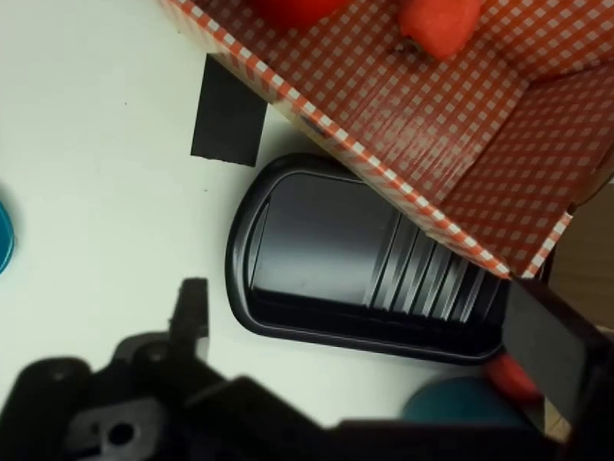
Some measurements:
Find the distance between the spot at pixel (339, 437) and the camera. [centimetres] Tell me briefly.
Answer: The spot at pixel (339, 437) appears at a camera distance of 8.7 centimetres.
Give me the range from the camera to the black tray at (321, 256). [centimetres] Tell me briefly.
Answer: The black tray at (321, 256) has a depth from the camera of 45.4 centimetres.
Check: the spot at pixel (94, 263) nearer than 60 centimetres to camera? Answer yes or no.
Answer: Yes
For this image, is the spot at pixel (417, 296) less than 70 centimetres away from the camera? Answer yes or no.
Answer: Yes
